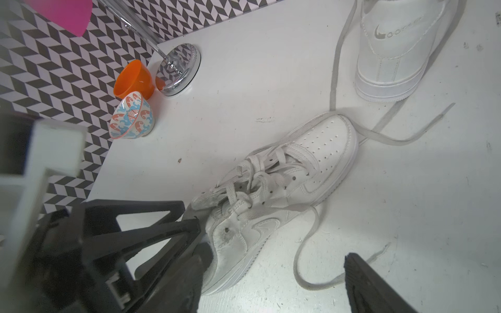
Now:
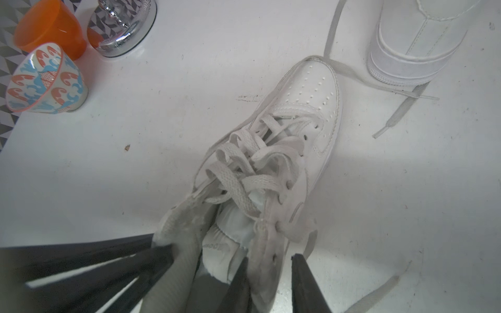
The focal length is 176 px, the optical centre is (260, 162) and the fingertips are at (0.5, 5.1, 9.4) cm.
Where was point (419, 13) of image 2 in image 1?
[375, 55]
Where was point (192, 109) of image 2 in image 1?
[224, 130]
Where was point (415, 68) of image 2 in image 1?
[387, 90]
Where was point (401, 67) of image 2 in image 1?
[376, 90]
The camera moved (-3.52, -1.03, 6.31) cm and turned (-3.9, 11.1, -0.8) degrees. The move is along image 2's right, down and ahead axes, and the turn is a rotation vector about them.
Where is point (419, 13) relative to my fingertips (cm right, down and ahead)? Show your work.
Match in image 1: (375, 55)
Lens distortion: small
Corrected for the turn = (375, 55) rotated by (3.9, -11.1, 0.8) degrees = (336, 51)
Disparity in x = 336 − 419 = -83 px
Pixels from centre = 336 − 260 = 76 px
Depth = (focal length × move right − pixels from centre × move ahead) ÷ disparity = (176 × (-3.52) − 76 × 6.31) ÷ (-83) = (-619.52 − 479.56) ÷ (-83) = -1099.08 ÷ (-83) = 13.2 cm
Right of the camera ≈ 12.0 cm
Down from the camera ≈ -10.5 cm
From the fingertips = (right, down, depth) − fingertips = (12.0, -10.5, 13.2) − (0.5, 5.1, 9.4) = (11.5, -15.6, 3.8) cm
Between the fingers? no
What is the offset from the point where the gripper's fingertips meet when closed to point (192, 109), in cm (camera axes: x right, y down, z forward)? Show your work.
Match in image 1: (224, 130)
Lens distortion: small
Corrected for the turn = (224, 130) rotated by (3.9, -11.1, 0.8) degrees = (186, 114)
Disparity in x = 186 − 192 = -6 px, too small to triangulate
Depth ≈ 25.6 cm
Right of the camera ≈ -9.9 cm
Down from the camera ≈ -7.2 cm
From the fingertips = (right, down, depth) − fingertips = (-9.9, -7.2, 25.6) − (0.5, 5.1, 9.4) = (-10.4, -12.3, 16.2) cm
Between the fingers? no
